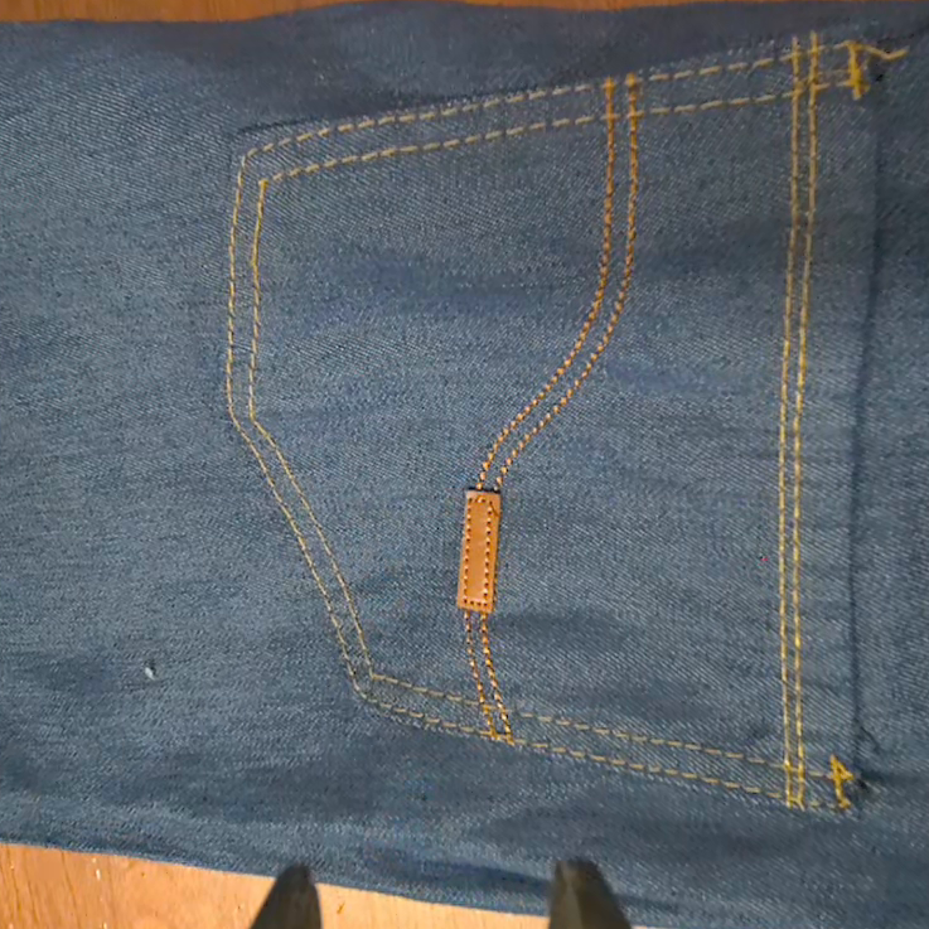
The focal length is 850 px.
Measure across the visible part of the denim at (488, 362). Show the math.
Physical size ≈ 20.6 cm
Edge pixels: (480, 9), (501, 906)
Size in the image = √((501 - 480)² + (906 - 9)²) = 897 px
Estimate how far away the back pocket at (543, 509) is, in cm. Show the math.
Physical size ≈ 14.5 cm
Edge pixels: (531, 750), (566, 86)
Size in the image = √((566 - 531)² + (750 - 86)²) = 665 px
Distance = focal length · physical size / size in the image = 850 · 14.5 / 665 = 18.5 cm
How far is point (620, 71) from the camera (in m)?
0.171
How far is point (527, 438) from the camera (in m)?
0.202
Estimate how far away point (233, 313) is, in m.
0.211
